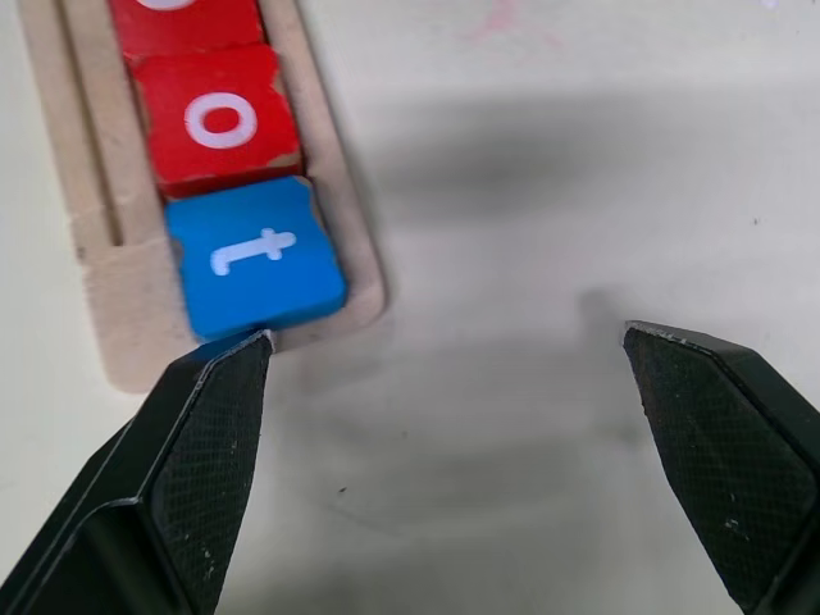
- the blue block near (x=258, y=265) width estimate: 31 mm.
